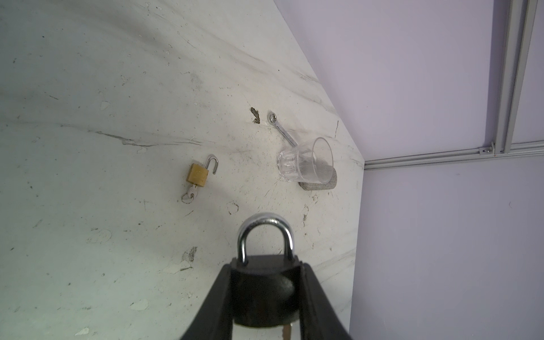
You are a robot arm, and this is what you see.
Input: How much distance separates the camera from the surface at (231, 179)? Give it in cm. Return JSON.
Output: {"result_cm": 31.6}
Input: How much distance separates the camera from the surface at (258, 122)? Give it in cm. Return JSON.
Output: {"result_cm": 37.4}
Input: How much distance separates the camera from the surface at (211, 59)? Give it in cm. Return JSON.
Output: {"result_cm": 30.6}
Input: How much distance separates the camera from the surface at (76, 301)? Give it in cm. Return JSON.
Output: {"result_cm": 17.5}
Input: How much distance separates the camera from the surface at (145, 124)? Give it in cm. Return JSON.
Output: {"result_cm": 22.9}
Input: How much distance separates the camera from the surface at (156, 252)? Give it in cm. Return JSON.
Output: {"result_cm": 22.7}
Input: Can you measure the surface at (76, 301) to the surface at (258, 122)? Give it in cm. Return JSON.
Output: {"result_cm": 32.3}
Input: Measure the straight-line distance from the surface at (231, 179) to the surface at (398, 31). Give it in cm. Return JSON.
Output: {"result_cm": 49.6}
